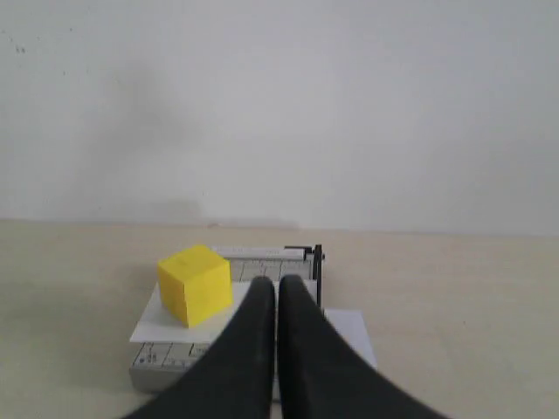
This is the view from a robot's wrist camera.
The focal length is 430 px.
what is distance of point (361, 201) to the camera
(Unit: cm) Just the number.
71

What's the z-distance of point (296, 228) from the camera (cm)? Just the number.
75

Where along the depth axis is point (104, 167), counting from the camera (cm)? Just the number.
74

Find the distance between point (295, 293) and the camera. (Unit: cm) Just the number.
10

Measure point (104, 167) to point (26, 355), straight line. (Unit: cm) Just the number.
34

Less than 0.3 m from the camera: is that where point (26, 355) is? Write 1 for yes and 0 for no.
0

